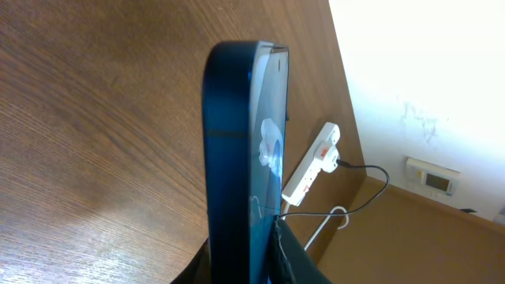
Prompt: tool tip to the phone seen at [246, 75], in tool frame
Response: left by 0.0 centimeters; up by 6.2 centimeters; back by 2.2 centimeters

